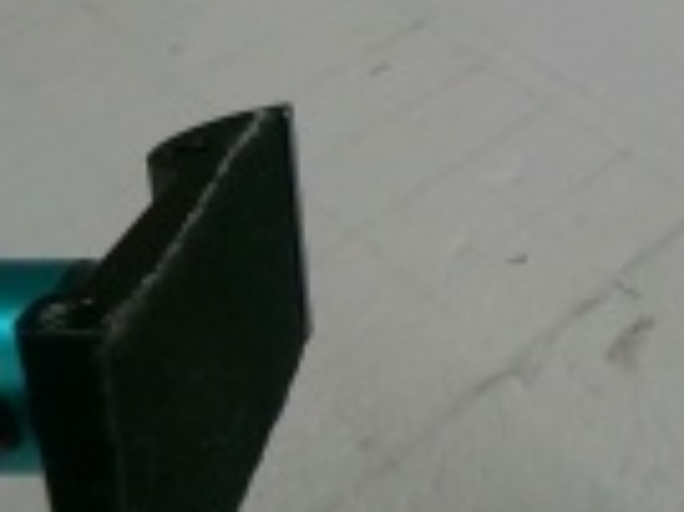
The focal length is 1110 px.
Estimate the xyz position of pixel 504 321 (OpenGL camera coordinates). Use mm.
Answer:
(26, -10, -176)

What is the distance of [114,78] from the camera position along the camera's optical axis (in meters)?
0.23

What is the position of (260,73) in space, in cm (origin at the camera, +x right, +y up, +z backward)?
(-1.6, 3.7, -22.8)

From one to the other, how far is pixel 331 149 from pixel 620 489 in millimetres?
87

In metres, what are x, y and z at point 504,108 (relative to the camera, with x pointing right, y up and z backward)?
(0.031, 0.028, -0.210)

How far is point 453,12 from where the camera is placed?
0.23 meters

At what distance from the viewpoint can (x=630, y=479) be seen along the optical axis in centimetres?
15.4

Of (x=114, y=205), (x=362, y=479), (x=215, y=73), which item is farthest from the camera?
(x=215, y=73)

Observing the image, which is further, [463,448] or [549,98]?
[549,98]

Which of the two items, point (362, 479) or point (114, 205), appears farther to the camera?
point (114, 205)

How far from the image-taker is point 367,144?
0.21 m

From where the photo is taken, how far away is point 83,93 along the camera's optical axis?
0.23 meters

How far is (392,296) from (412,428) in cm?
2.6

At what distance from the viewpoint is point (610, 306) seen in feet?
0.57

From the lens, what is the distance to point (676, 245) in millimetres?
181

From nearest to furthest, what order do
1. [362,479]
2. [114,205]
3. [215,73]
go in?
[362,479], [114,205], [215,73]

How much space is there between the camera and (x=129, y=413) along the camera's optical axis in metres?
0.07

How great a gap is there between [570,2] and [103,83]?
0.10m

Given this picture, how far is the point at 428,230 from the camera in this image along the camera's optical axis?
192 mm

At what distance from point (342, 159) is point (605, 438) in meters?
0.07

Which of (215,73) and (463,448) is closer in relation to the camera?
(463,448)

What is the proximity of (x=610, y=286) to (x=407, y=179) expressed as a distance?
0.04 metres

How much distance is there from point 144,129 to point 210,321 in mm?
140
